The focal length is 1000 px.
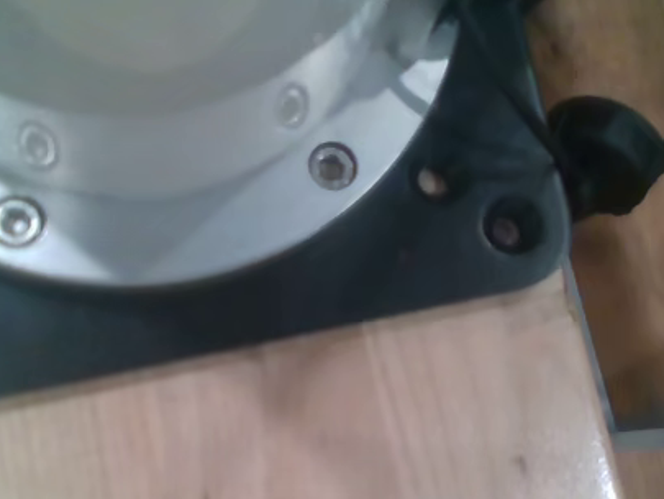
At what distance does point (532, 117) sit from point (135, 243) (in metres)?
0.077

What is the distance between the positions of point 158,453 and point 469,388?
2.38 inches

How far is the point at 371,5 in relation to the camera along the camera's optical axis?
151 mm

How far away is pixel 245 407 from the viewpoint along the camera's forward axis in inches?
7.33

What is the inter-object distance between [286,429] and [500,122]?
0.074 meters

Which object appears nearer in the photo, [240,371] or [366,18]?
[366,18]

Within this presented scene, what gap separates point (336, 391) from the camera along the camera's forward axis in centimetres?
18.9

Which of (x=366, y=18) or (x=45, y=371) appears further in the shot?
(x=45, y=371)

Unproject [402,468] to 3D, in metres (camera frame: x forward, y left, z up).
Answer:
(0.188, -0.013, -0.042)

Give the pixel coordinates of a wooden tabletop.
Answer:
(330, 460)

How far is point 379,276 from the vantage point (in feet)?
0.625

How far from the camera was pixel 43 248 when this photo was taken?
17.2 cm

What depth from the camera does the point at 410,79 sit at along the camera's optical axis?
0.607 feet

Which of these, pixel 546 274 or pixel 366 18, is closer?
pixel 366 18

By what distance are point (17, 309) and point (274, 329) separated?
4.6cm

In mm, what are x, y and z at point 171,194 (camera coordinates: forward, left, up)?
(174, 28, 9)

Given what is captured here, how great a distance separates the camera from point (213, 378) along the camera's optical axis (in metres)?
0.186

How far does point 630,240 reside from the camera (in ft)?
3.656
